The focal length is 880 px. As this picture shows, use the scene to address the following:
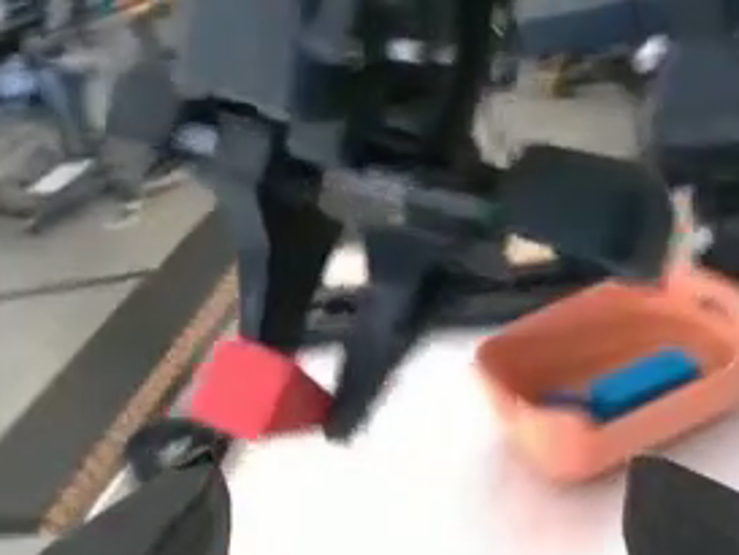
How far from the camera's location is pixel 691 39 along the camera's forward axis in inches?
21.16

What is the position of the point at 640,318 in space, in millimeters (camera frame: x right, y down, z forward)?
(180, 28, 586)

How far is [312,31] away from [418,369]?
1.617ft

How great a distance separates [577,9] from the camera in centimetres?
94.5

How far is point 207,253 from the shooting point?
3500 mm

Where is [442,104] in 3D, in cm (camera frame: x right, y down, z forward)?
(2.1, -4.9, 25.6)

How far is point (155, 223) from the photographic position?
158.00 inches

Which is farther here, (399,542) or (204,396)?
(399,542)

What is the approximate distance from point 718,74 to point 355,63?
1.281 feet

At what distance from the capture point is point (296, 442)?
24.92 inches

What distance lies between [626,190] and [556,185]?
1.7 cm

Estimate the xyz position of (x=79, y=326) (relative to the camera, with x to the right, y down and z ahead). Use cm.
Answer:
(-106.9, 18.2, 320.7)

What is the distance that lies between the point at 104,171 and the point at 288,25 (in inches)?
181.14

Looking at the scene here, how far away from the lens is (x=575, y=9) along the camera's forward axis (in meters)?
0.948

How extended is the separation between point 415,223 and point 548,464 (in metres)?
0.296

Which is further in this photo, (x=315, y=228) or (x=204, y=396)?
(x=315, y=228)

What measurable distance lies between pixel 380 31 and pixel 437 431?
413 millimetres

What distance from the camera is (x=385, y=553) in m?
0.504

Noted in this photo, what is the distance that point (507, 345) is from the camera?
22.32 inches

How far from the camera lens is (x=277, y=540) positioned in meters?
0.544

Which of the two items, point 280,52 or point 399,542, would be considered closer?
point 280,52

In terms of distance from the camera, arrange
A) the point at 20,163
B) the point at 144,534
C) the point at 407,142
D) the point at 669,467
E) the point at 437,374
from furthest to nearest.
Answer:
the point at 20,163
the point at 437,374
the point at 407,142
the point at 669,467
the point at 144,534

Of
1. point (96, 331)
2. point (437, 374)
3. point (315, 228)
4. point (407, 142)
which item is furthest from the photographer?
point (96, 331)
